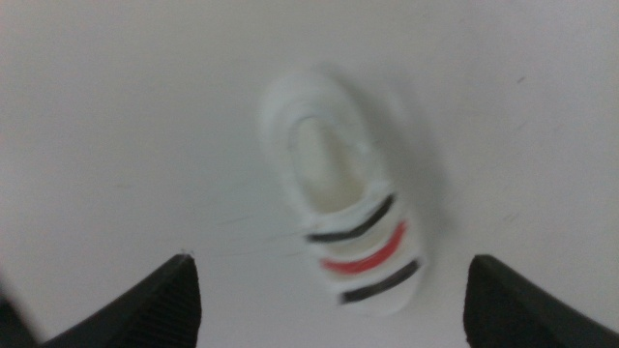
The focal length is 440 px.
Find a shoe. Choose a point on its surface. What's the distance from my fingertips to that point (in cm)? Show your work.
Where the fingertips would meet: at (334, 289), depth ≈ 11.9 cm
Shoe: at (368, 261), depth ≈ 21.3 cm
Forward = object depth - fingertip depth = 21.3 - 11.9 = 9.4 cm
Right of the fingertips ≈ 2.2 cm
Down from the fingertips ≈ 1.1 cm
Total distance = √(forward² + right² + down²) = √(9.4² + 2.2² + 1.1²) = 9.7 cm
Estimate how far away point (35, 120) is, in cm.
21.2
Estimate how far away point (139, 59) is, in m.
0.206
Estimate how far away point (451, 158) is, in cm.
22.4
